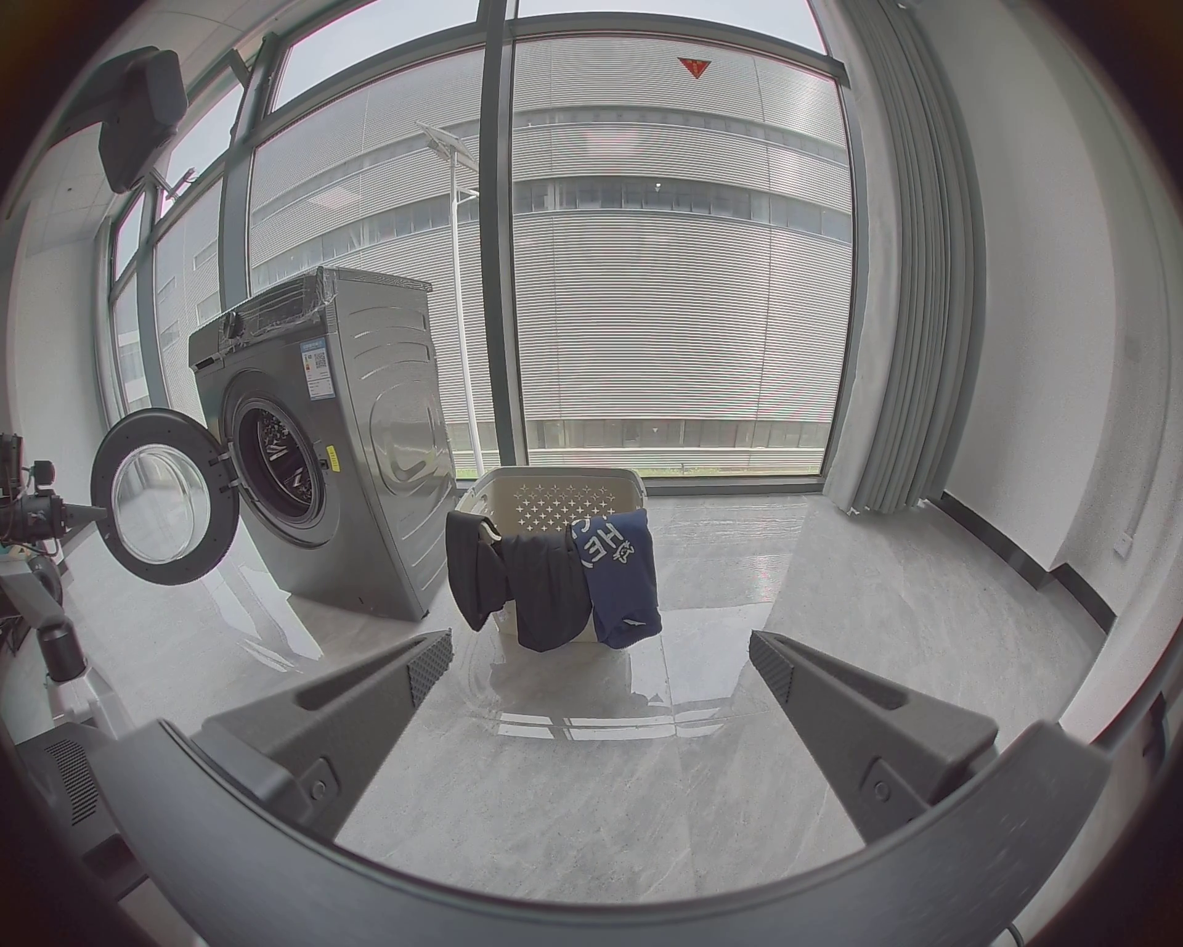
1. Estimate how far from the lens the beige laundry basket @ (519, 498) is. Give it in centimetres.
The depth is 81.9 centimetres.
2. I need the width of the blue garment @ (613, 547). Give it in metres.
About 0.121 metres across.
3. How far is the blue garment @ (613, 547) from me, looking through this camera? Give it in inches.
About 20.8 inches from the camera.
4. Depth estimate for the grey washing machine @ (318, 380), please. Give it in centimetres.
It's about 46.1 centimetres away.
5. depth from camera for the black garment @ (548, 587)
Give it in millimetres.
Depth: 558 millimetres.
